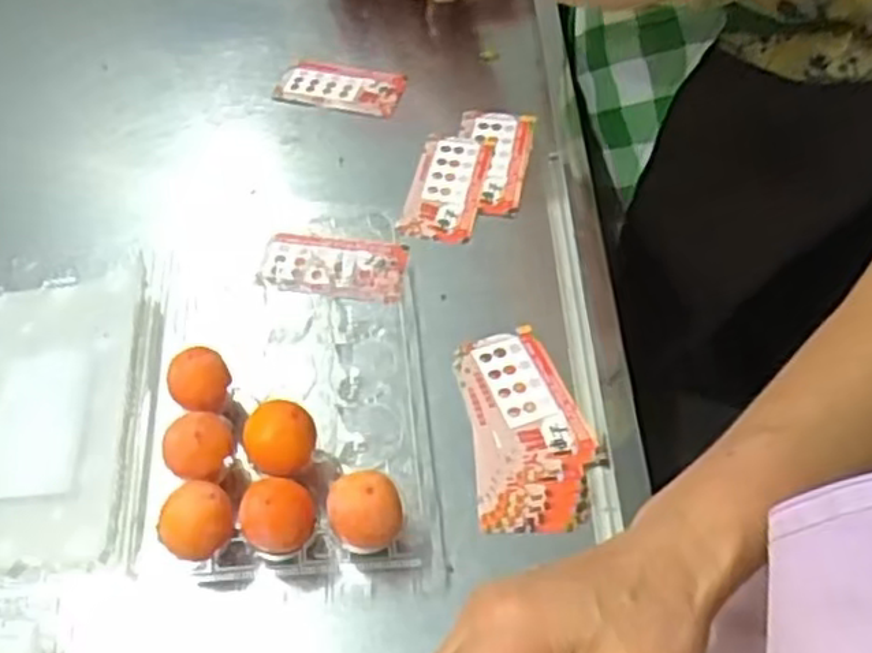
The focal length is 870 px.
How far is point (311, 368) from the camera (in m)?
0.503
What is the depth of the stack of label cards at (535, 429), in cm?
51.0
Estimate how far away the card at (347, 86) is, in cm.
69.8
